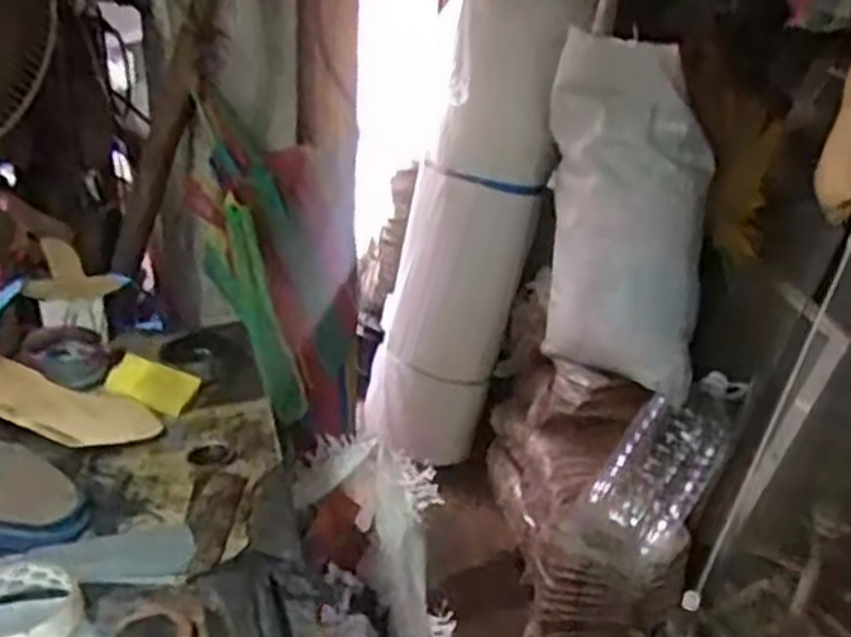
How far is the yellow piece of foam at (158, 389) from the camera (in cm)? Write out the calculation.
Opposite edges: (113, 367), (192, 401)
Real size: about 9.1 cm
Size in the image = sqrt((192 - 113)^2 + (401 - 367)^2) = 86 px
Focal length: about 900 px
Depth = focal length * real size / size in the image = 900 * 9.1 / 86 = 95.2 cm
